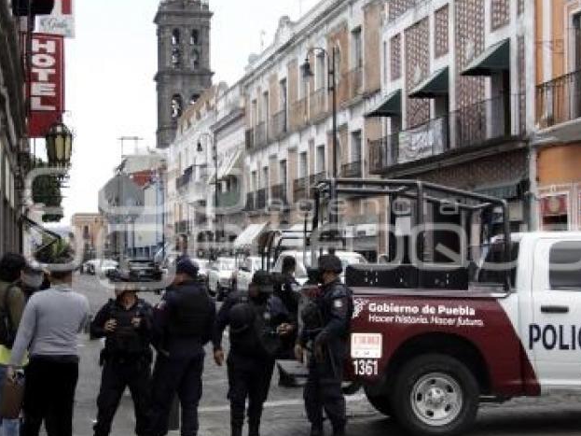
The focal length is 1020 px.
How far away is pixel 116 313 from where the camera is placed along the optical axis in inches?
358

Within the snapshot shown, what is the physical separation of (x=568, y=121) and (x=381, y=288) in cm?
1381

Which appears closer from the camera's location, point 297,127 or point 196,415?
point 196,415

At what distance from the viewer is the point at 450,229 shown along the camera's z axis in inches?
539

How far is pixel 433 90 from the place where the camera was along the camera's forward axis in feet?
97.2

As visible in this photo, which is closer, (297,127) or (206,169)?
(297,127)

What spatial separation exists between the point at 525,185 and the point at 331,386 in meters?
17.1

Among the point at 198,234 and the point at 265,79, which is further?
the point at 198,234

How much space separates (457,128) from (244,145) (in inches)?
1173

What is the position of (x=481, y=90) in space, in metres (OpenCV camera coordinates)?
(5.20, -3.47, 27.67)

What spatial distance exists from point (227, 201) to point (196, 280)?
52.8 metres

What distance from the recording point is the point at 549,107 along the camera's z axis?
931 inches

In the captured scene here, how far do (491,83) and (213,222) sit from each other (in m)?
39.6

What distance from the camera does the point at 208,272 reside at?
3824cm

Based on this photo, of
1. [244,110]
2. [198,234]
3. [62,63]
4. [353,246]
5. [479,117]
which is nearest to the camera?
[62,63]

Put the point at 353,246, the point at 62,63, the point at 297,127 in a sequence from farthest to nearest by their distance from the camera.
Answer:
1. the point at 297,127
2. the point at 353,246
3. the point at 62,63

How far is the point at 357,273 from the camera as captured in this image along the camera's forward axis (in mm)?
9549

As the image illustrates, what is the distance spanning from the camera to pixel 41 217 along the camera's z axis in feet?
102

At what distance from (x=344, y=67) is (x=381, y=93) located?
494cm

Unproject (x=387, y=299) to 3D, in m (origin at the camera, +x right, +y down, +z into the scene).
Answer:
(0.89, 0.74, 9.33)

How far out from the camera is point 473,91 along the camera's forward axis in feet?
92.6

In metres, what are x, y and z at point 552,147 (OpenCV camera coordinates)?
(6.19, -1.65, 24.06)

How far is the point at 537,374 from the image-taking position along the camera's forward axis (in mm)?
9459
